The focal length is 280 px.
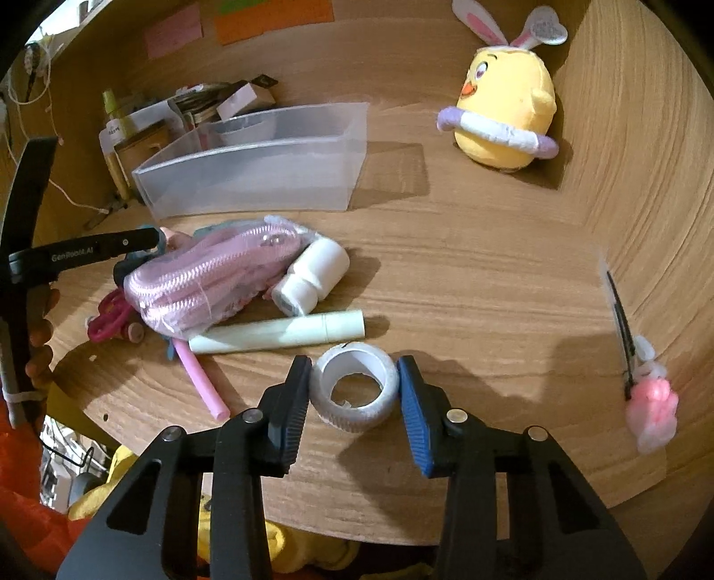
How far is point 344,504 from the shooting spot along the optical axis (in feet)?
0.325

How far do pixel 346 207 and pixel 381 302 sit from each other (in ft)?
0.363

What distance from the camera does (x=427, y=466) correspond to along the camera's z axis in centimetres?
6.1

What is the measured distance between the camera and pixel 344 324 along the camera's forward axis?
14.9 centimetres

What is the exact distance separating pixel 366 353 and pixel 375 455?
0.050 metres

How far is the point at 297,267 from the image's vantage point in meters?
0.160

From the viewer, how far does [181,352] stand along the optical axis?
144 millimetres

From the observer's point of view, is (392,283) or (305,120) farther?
(305,120)

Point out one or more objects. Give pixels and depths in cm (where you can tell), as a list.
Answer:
- dark pen (623, 341)
- pale green tube (277, 337): 14.8 cm
- white tape roll (355, 388): 13.7 cm
- white bottle (317, 274): 16.0 cm
- pink stick (201, 379): 13.2 cm

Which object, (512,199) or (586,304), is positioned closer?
(586,304)

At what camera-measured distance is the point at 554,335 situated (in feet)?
0.475

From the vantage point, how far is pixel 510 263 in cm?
18.8

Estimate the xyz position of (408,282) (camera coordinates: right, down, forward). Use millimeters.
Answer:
(38, -10, 183)

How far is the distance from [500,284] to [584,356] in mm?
82

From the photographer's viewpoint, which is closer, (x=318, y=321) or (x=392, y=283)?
(x=318, y=321)

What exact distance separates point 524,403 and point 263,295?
0.574 feet

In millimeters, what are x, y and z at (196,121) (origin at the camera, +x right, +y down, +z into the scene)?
(-240, -273, 312)

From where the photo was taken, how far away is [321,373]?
0.370 ft
